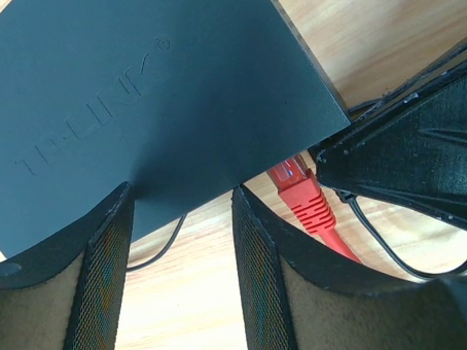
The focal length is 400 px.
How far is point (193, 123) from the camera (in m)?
0.136
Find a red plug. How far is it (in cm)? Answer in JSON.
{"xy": [303, 196], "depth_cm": 14.3}
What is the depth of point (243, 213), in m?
0.120
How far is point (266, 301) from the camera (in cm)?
8.7
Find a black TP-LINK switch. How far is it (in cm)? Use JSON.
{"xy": [128, 61], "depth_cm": 13.5}
